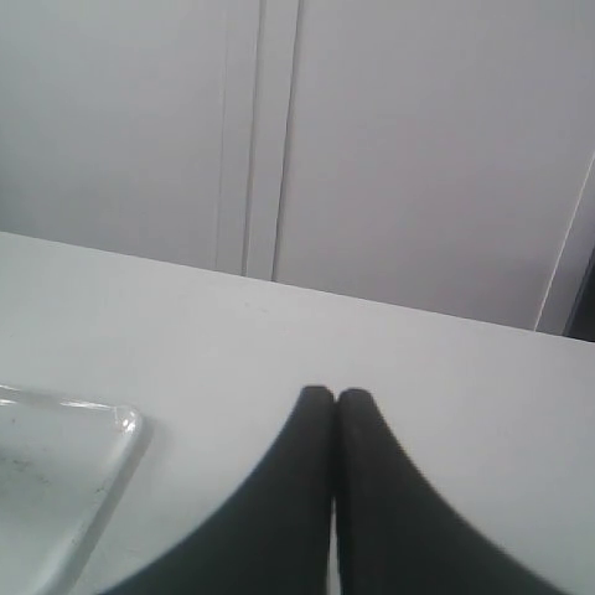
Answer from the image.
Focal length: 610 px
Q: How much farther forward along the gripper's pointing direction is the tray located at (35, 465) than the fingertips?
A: Roughly 30.0 cm ahead of the tips.
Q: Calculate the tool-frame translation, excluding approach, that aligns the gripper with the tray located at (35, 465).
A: It's 23.1 cm left and 23.9 cm down.
